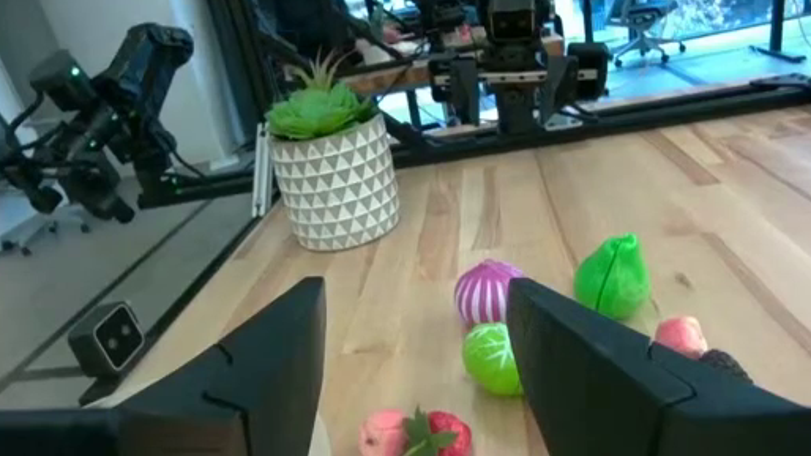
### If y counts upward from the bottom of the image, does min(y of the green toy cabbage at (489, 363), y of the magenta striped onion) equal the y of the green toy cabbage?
Yes.

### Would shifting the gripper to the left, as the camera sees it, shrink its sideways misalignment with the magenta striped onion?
No.

